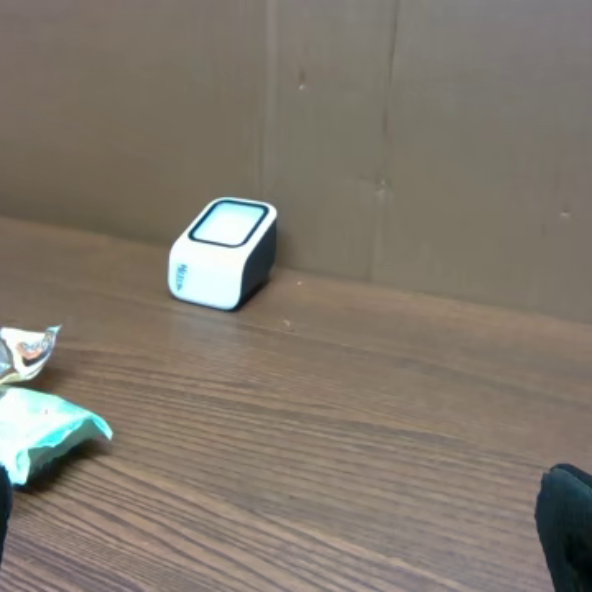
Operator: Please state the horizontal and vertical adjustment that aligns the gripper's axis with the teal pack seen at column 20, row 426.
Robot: Move 174 mm left and 152 mm down.
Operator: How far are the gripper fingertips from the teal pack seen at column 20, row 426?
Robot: The gap is 309 mm.
